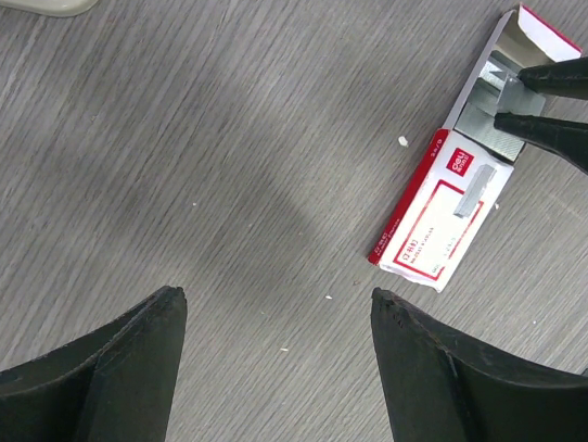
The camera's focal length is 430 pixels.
<question>Are my finger tips less than 6 inches off from the red-and-white box near (462,174)? Write 1 for yes and 0 for no.</question>
<answer>1</answer>
